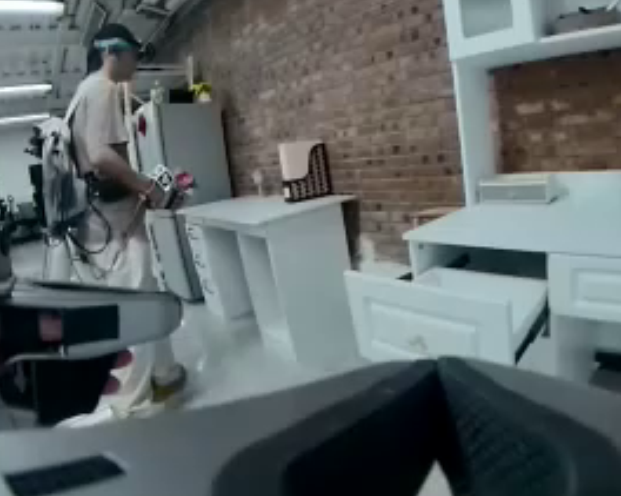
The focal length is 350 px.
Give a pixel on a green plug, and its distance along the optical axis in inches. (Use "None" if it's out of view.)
None
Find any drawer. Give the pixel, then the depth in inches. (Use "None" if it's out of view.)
(455, 306), 23.0 inches
